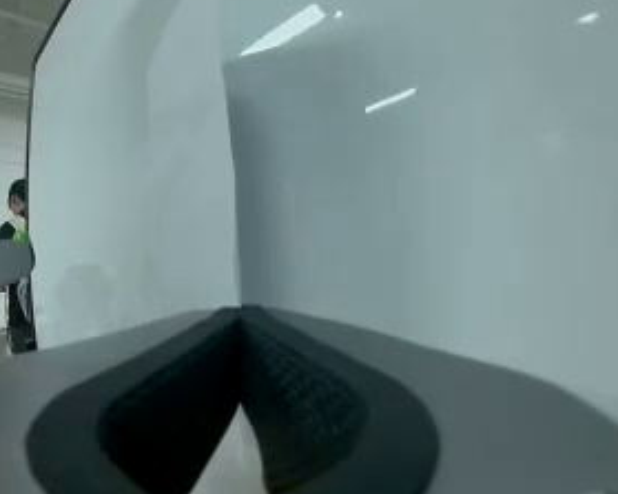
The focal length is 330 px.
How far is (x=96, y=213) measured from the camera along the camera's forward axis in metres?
0.285

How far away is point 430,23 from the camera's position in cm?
10.6

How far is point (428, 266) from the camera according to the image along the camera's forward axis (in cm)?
12.6

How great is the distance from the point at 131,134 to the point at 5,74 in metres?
3.427

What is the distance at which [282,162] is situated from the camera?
15.4 centimetres

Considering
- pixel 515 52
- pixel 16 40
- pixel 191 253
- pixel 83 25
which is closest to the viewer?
pixel 515 52

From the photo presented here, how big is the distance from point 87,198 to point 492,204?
0.343 meters

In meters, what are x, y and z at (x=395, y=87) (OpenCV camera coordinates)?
(0.035, -0.059, 0.119)

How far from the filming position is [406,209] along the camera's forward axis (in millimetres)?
127

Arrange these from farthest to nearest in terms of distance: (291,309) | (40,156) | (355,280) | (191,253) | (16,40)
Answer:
1. (16,40)
2. (40,156)
3. (191,253)
4. (291,309)
5. (355,280)

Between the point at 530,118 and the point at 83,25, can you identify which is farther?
the point at 83,25

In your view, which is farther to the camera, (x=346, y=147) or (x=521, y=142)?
(x=346, y=147)

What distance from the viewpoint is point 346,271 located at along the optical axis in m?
0.145

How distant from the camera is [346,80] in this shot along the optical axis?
0.129 m

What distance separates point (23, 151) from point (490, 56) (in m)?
3.646

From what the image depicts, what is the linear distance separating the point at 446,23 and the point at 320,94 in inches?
2.36

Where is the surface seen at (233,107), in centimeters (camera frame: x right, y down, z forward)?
(-4.0, -7.4, 16.6)

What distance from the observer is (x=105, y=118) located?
261mm

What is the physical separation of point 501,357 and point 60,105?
0.514 metres

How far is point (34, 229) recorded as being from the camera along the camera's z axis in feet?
1.499

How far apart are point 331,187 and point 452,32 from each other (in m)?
0.078

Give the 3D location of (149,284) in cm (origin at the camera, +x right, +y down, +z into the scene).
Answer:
(-11.3, 3.2, 23.3)

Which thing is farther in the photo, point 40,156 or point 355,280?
point 40,156
